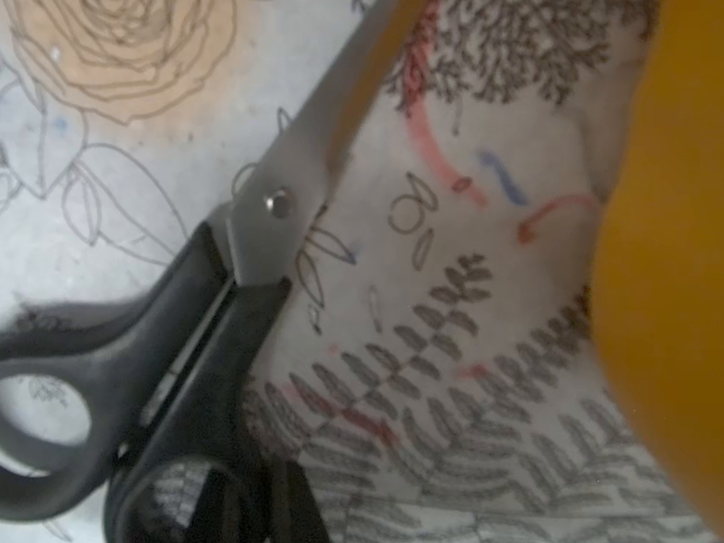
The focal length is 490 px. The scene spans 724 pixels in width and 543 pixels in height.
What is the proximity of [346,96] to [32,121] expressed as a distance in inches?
2.00

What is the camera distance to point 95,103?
0.07m

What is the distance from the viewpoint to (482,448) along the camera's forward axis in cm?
10.2

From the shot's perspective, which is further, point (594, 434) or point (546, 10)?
point (594, 434)

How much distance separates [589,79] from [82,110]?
0.257ft

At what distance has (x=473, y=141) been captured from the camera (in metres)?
0.08

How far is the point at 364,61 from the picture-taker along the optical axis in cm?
7.3

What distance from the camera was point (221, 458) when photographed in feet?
0.29

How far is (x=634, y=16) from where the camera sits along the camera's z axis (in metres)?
0.08

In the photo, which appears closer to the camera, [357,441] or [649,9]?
[649,9]

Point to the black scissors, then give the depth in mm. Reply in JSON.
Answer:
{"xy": [168, 335], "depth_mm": 80}

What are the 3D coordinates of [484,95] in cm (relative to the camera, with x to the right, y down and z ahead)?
(1.8, -2.6, 7.8)

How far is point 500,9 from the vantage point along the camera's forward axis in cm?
7.4

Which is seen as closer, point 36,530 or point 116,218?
point 116,218

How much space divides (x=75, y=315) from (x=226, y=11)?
2.19 inches

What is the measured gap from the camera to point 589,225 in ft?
0.29

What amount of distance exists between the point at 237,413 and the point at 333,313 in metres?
0.02

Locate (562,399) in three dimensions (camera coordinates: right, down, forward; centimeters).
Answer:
(3.4, 2.1, 10.1)
